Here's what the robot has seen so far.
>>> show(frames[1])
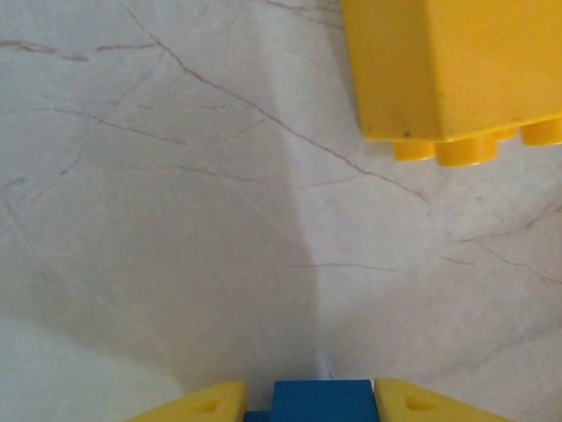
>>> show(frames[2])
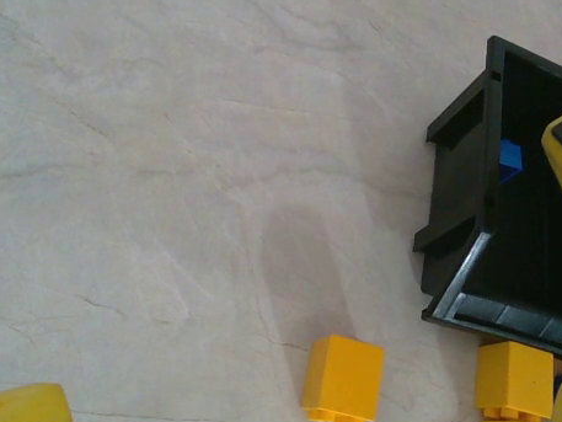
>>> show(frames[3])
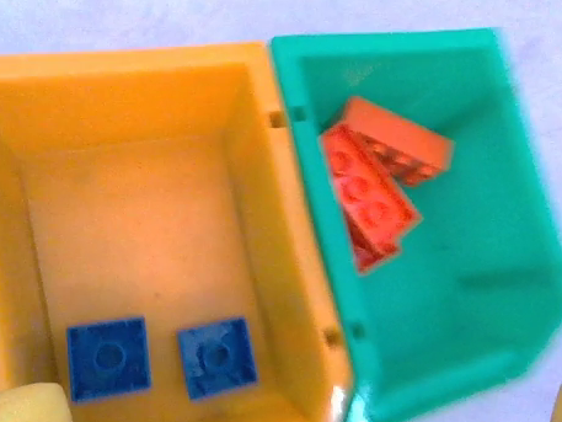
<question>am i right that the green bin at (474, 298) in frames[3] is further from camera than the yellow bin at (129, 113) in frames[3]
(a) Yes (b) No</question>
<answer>(a) Yes</answer>
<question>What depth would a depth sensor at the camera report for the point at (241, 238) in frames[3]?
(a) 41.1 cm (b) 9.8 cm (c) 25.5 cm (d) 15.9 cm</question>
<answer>(c) 25.5 cm</answer>
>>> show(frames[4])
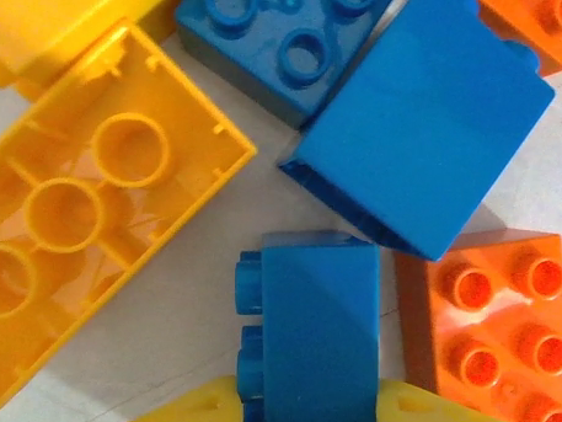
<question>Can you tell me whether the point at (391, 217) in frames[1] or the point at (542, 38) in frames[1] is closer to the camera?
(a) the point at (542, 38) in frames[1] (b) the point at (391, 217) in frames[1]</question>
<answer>(a) the point at (542, 38) in frames[1]</answer>
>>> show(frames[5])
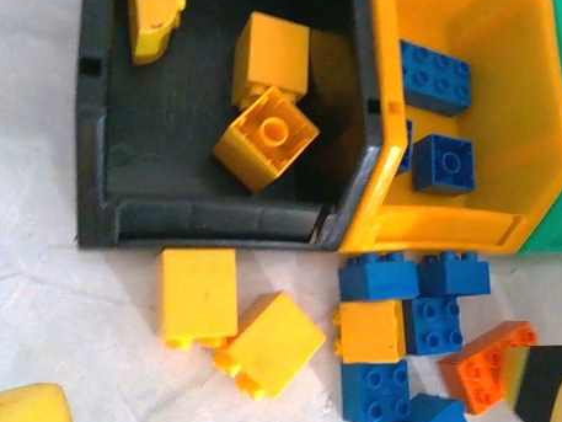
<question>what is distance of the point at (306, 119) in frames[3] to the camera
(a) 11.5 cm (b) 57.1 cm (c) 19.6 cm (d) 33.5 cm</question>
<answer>(c) 19.6 cm</answer>
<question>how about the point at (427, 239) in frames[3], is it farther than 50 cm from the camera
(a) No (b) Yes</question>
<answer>(a) No</answer>
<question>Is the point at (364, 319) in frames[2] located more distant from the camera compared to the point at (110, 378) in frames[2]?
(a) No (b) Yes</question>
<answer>(b) Yes</answer>
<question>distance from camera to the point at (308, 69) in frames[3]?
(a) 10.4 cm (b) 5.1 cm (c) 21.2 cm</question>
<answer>(c) 21.2 cm</answer>
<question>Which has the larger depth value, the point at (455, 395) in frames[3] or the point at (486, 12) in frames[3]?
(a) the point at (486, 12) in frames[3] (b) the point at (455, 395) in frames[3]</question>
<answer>(a) the point at (486, 12) in frames[3]</answer>
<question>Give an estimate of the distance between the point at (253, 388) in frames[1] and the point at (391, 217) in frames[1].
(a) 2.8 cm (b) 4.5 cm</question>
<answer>(b) 4.5 cm</answer>
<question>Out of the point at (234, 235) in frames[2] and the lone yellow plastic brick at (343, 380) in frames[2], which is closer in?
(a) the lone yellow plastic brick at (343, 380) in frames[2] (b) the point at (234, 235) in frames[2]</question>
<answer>(a) the lone yellow plastic brick at (343, 380) in frames[2]</answer>
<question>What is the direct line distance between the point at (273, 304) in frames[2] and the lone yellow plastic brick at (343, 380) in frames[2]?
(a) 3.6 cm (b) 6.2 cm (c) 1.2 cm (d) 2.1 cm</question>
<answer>(b) 6.2 cm</answer>
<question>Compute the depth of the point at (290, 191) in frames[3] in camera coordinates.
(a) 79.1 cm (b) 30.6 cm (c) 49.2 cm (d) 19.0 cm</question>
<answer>(d) 19.0 cm</answer>
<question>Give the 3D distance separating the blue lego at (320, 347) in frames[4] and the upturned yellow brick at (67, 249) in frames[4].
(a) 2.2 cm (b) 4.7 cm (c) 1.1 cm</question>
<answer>(b) 4.7 cm</answer>
